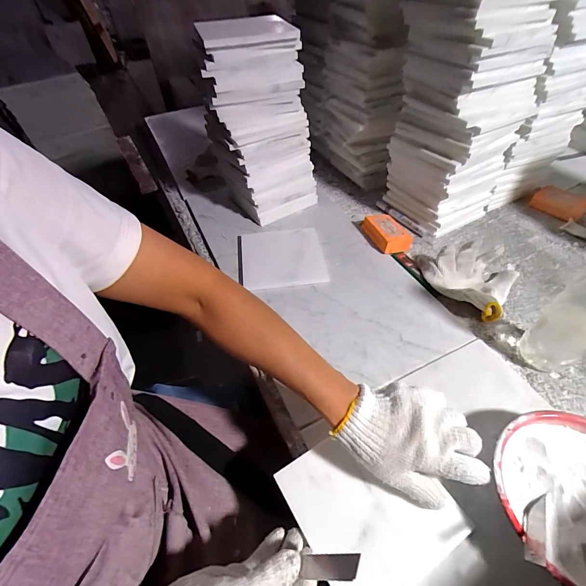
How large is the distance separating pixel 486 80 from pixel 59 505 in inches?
26.55

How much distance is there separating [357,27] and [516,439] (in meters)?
0.711

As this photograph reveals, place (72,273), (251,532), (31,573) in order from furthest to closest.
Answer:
(251,532)
(72,273)
(31,573)

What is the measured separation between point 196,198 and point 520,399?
734mm

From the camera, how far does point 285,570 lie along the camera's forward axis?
0.969 ft

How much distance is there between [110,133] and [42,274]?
1.972 meters

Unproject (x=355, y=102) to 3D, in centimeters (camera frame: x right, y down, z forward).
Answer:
(13.1, -40.0, 69.5)

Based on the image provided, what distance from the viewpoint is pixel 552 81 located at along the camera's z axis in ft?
1.771

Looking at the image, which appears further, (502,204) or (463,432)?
(502,204)

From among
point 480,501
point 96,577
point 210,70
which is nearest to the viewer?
point 96,577

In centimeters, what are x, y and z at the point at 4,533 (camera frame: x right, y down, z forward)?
(-15.0, 12.5, 17.2)

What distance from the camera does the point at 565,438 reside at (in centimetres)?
36.2

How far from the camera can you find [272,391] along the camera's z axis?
1.545ft

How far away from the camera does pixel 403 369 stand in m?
0.471

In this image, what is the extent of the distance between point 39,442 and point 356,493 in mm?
305

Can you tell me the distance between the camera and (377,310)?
545 millimetres

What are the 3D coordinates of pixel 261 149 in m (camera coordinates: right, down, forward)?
(-0.058, -0.265, 0.610)

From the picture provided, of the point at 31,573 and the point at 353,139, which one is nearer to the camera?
the point at 31,573

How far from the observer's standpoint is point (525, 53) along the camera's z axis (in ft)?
1.565

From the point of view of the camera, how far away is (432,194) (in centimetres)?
62.8

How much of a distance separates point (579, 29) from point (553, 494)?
0.634 m

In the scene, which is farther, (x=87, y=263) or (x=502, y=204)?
(x=502, y=204)

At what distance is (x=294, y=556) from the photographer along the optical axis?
304mm
